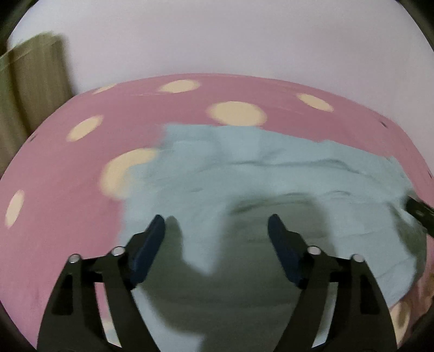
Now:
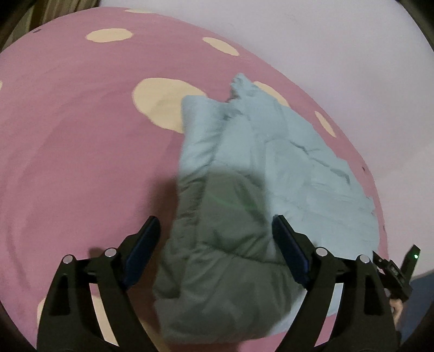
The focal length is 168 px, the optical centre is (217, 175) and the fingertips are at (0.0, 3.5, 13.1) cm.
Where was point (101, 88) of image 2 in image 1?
[82, 184]
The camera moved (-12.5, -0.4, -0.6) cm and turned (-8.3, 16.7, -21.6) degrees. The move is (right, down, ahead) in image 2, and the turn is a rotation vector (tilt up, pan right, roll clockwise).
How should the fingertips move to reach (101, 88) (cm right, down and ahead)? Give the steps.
Same point in image 1: (82, 184)
Lens distortion: too large to triangulate
Estimated depth ≈ 14.7 cm
Right of the camera ≈ -14.0 cm
Down from the camera ≈ -10.6 cm
From the fingertips = (right, down, depth) − fingertips = (-14.0, -10.6, 14.7) − (0.0, 3.5, 13.1) = (-14.0, -14.1, 1.6) cm
Between the fingers? no
